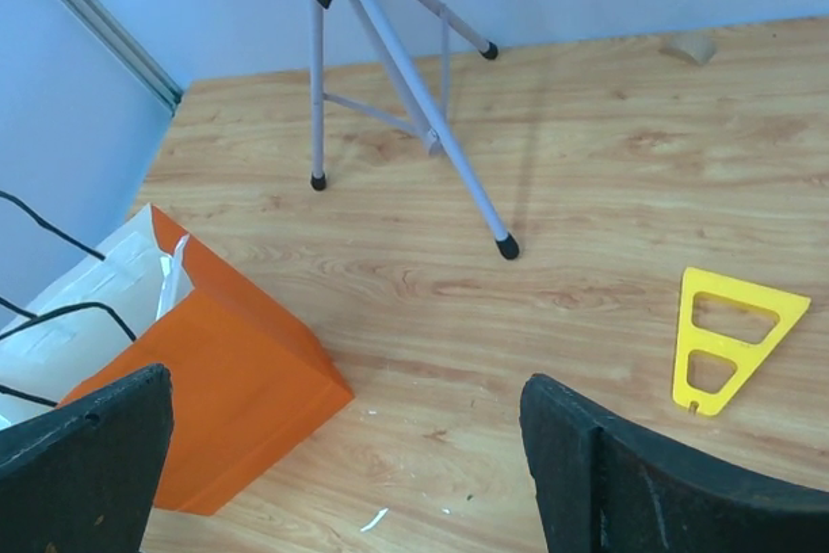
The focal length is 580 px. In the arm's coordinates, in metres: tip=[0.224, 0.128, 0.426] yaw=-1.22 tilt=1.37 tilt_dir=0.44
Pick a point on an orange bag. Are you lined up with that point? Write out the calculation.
Orange bag: pixel (260, 385)
Where the gripper would land if lowered vertically: (558, 538)
Error right in the image ~ -0.221 m
Error up in the image ~ 0.124 m
Image right, in the arm's axes = (cos(yaw), sin(yaw)) = (cos(-1.22), sin(-1.22)) = (0.344, -0.939)
Image up, in the arm's axes = (-sin(yaw), cos(yaw)) = (0.939, 0.344)
Move = error right * image right + error up * image up = -0.221 * (0.344, -0.939) + 0.124 * (0.939, 0.344) = (0.040, 0.250) m
Target = tip + move = (0.224, 0.128) + (0.040, 0.250) = (0.264, 0.378) m
Length of the move = sqrt(0.040**2 + 0.250**2) = 0.253 m
Lined up (within 0.02 m)? 0.253 >= 0.02, so no
